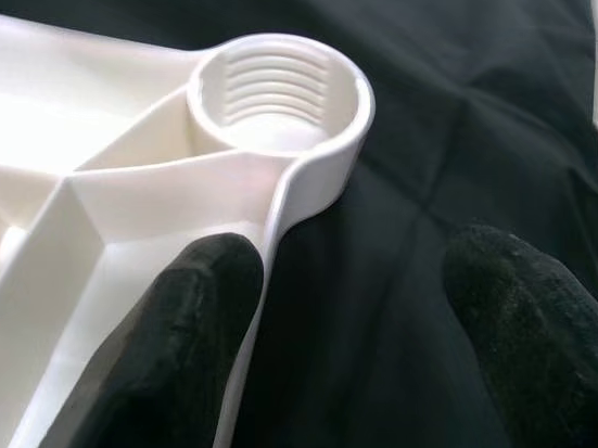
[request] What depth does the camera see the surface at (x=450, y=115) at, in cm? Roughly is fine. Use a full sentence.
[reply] The surface at (x=450, y=115) lies at roughly 20 centimeters from the camera.
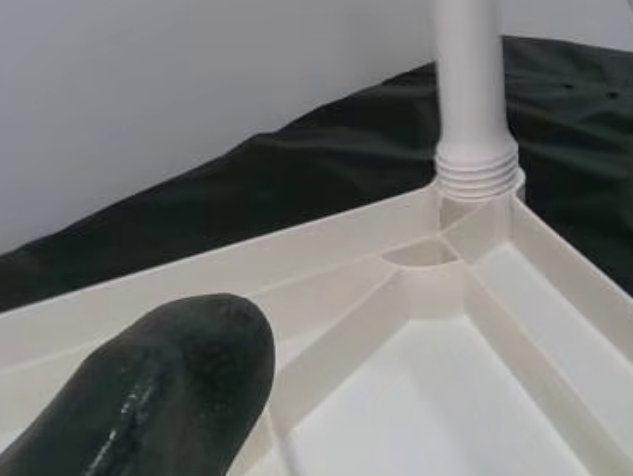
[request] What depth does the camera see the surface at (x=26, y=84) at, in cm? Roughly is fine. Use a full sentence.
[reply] The surface at (x=26, y=84) lies at roughly 55 centimeters from the camera.
